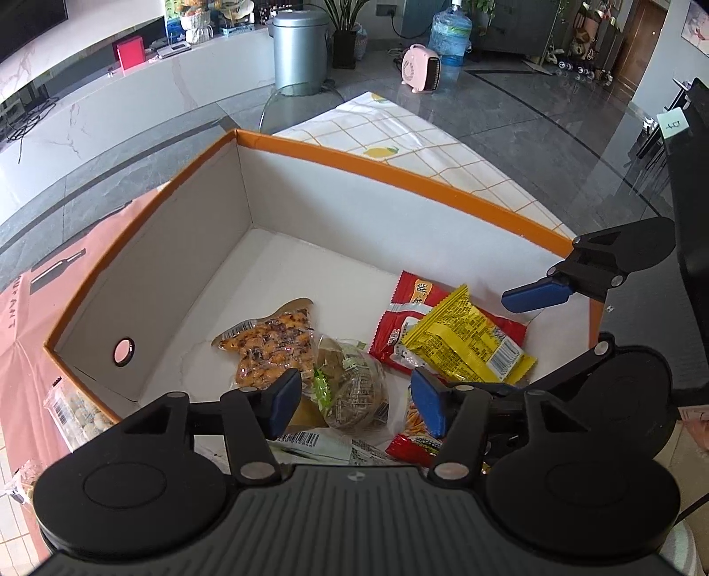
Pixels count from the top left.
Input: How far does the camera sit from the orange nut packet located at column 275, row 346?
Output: I'd say 0.233 m.
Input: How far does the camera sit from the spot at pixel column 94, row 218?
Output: I'd say 0.859 m.
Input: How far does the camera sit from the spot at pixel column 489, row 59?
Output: I'd say 2.074 m.
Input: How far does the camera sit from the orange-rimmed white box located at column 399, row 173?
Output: I'd say 0.214 m.
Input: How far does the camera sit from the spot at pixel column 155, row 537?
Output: I'd say 0.036 m.
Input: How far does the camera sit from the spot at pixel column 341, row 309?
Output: I'd say 0.280 m.
